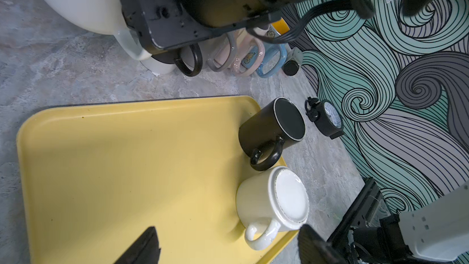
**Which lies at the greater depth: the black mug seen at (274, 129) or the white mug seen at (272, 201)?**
black mug

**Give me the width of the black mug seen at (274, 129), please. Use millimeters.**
76

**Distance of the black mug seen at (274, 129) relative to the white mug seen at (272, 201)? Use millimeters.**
105

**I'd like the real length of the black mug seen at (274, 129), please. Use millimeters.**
120

